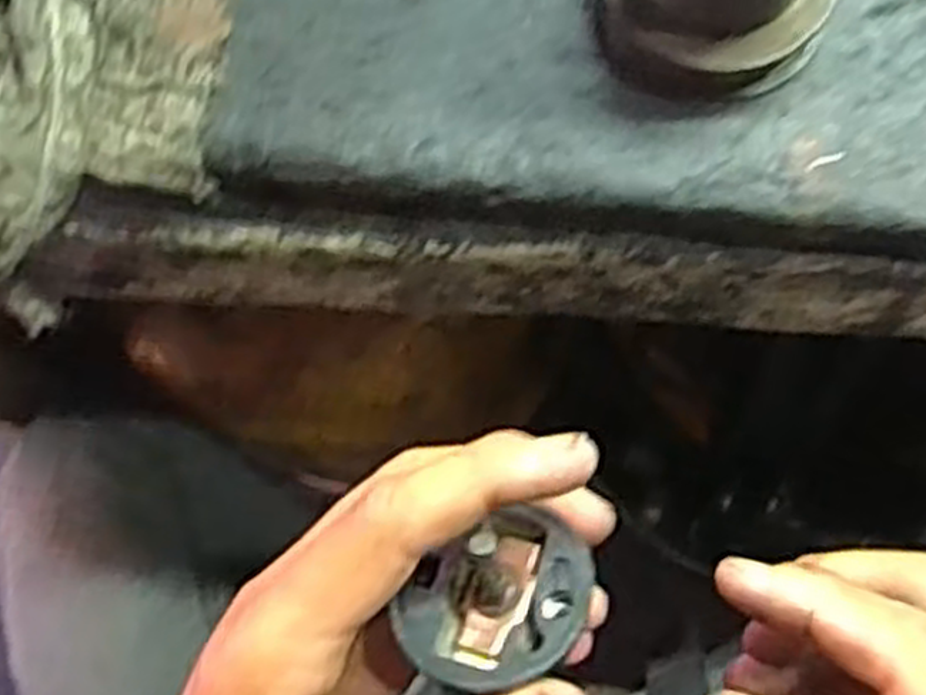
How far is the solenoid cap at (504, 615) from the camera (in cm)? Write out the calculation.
Edge pixels: (409, 667), (590, 548)
Real span ≈ 5.2 cm
Span in pixels = sqrt((590 - 409)^2 + (667 - 548)^2) = 217 px
Focal length ≈ 1090 px
Depth = focal length * real span / span in pixels = 1090 * 5.2 / 217 = 26.1 cm
